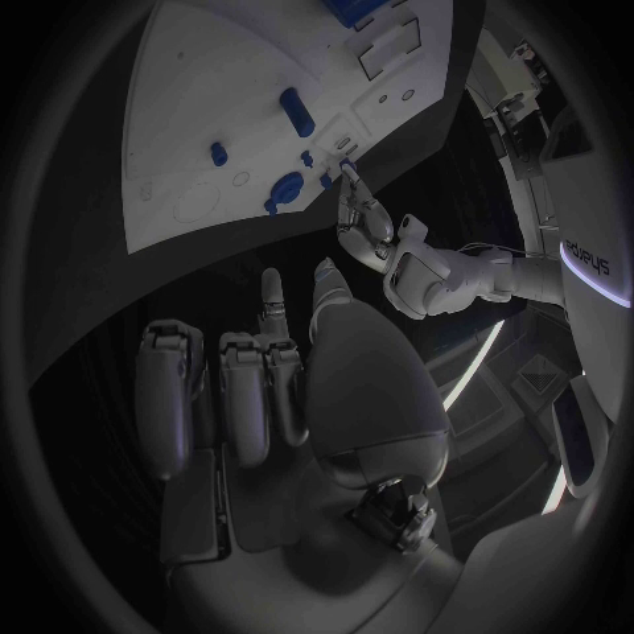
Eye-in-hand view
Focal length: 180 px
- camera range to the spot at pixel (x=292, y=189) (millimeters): 266
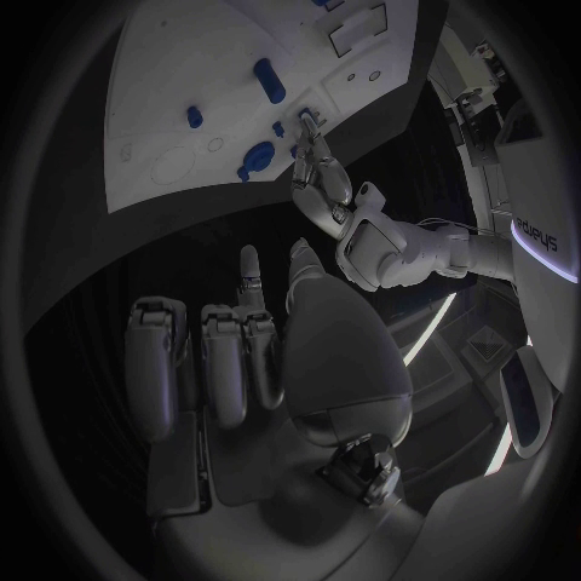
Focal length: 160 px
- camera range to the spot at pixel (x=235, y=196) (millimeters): 384
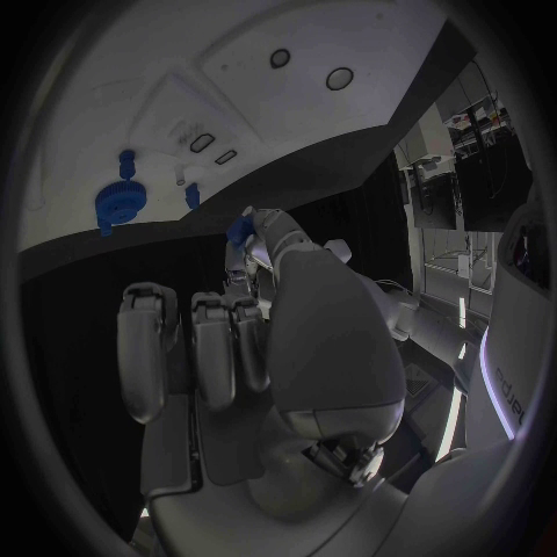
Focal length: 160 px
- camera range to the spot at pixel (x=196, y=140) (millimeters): 102
